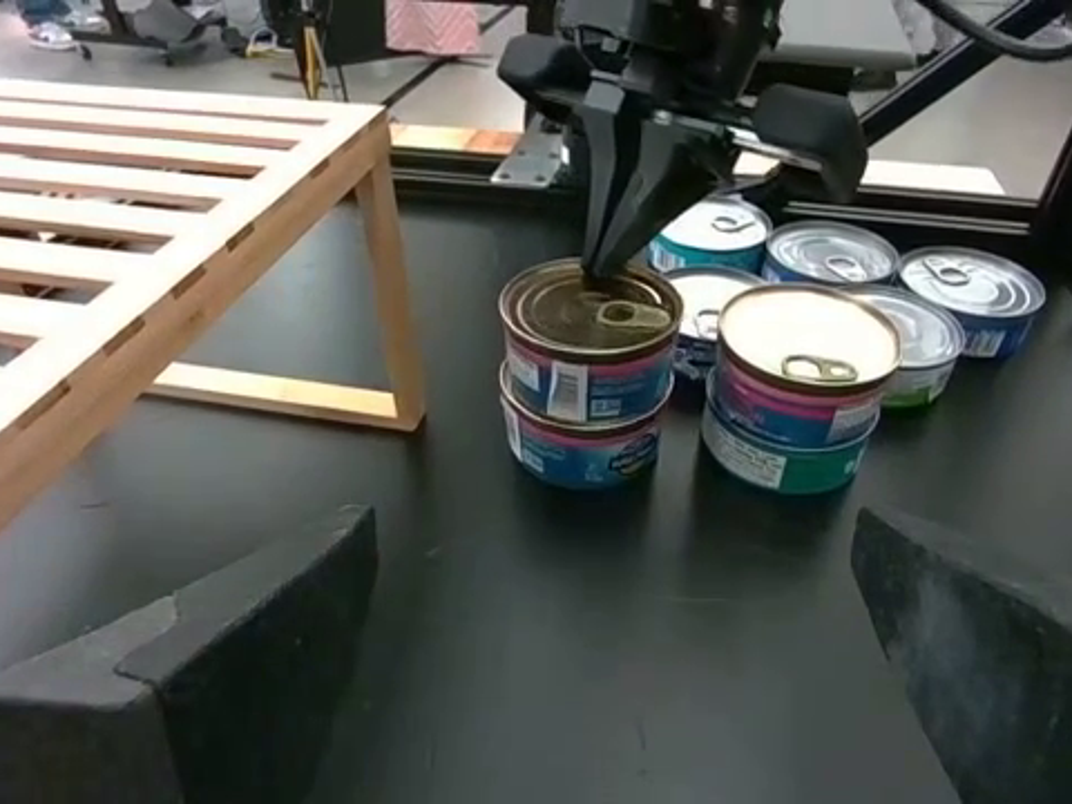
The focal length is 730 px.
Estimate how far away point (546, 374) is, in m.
0.326
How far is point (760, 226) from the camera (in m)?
0.519
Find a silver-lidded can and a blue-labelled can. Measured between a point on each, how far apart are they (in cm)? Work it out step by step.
Silver-lidded can: at (822, 253), depth ~ 49.0 cm
Blue-labelled can: at (981, 286), depth ~ 45.6 cm
Difference across the image ~ 9.3 cm
Depth difference = 49.0 - 45.6 = 3.4 cm
Total distance = sqrt(difference across the image**2 + depth difference**2) = sqrt(9.3**2 + 3.4**2) = 9.9 cm
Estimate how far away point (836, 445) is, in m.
0.339
